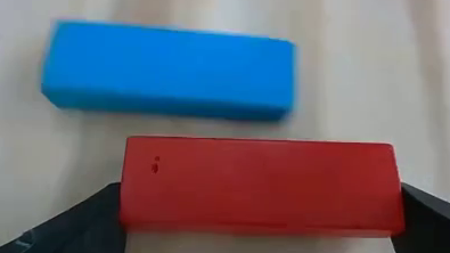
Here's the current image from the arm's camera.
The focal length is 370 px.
**Up-down offset from the TCP line to the red block at pixel (261,185), per the wrist camera? Answer in cm.**
1.1 up

**How far in the gripper's pointing direction does the blue block at pixel (170,70) lie beyond the fingertips? Answer in cm. Just the number.**
1.6

**What side-to-side motion aligns the claw with the blue block at pixel (170,70)? Answer in cm.**
2.9 left

**How far apart sideways are the gripper tips and the red block at pixel (261,185), and in what direction? Answer in cm.**
0.3 left

